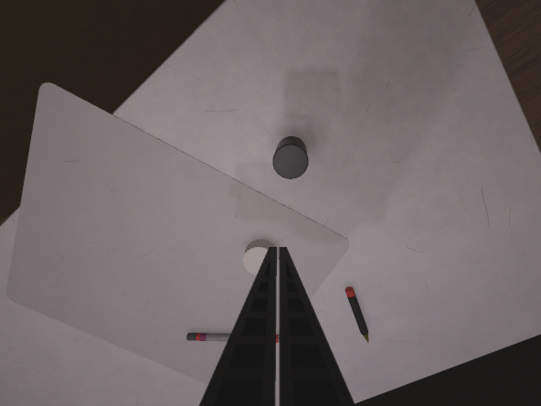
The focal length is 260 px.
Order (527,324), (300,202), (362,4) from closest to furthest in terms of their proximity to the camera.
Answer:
(362,4)
(300,202)
(527,324)

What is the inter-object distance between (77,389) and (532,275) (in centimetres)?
66.3

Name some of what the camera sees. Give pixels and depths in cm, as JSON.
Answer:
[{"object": "cylinder", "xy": [291, 158], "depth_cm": 21.7}, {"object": "pen", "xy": [357, 312], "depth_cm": 31.7}, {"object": "cap", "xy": [256, 255], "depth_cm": 28.9}]

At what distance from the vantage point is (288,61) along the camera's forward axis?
233 mm

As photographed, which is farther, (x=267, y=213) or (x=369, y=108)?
(x=267, y=213)

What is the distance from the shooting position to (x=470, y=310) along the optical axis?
31.4 cm

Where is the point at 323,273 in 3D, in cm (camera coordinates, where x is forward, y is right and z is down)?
(31.1, 6.3, 8.4)

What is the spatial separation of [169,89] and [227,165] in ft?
0.29

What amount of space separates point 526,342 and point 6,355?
90.8 centimetres

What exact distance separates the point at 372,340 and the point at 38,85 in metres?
0.89

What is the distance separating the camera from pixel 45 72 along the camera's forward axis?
24.46 inches

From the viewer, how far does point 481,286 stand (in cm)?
30.0

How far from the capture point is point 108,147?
27.7 centimetres

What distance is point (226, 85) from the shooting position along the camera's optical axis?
24.5 cm

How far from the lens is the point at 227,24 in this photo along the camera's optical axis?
0.23m

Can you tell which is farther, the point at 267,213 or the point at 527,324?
the point at 527,324

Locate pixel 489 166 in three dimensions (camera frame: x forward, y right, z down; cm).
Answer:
(25.0, 21.2, -3.5)

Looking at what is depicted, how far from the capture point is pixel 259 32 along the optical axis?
0.743 ft
